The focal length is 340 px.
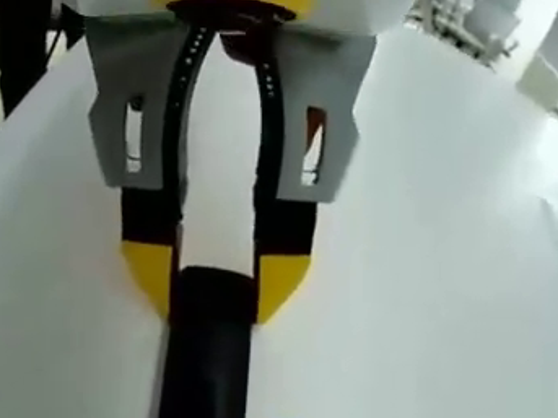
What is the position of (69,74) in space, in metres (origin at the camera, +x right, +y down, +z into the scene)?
(-0.187, -0.140, 0.267)

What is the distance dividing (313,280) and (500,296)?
16.6 centimetres

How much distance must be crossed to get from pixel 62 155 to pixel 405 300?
24.7cm

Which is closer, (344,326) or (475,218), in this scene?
(344,326)

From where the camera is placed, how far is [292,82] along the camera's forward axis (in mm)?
108

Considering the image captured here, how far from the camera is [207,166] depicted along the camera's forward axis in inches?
8.82

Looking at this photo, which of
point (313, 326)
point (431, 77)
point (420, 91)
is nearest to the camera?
point (313, 326)

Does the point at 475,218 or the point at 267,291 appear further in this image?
the point at 475,218

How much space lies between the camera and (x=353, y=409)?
151 mm

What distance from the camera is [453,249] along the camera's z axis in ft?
0.787

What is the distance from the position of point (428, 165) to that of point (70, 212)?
11.37 inches

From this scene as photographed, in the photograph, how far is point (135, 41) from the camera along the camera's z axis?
9.5cm

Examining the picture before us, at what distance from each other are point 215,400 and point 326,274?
0.321 feet

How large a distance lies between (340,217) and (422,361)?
0.104 metres

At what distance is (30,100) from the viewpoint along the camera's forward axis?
23.6 cm

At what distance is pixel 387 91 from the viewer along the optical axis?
0.364 m

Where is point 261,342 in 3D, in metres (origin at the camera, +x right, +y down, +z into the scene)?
(-0.008, 0.066, 0.161)

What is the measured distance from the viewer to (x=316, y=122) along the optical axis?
4.63 inches

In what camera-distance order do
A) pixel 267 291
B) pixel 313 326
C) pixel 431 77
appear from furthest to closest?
pixel 431 77 > pixel 313 326 > pixel 267 291

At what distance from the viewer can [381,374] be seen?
0.166m

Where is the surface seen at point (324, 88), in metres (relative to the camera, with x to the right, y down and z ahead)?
(0.016, -0.040, 0.109)

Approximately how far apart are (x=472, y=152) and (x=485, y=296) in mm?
188

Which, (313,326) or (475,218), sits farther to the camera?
(475,218)
